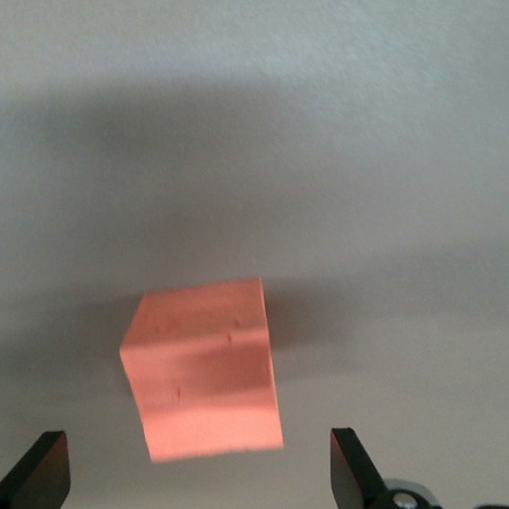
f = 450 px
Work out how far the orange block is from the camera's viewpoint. 19.0 cm
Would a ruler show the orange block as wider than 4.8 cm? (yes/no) yes
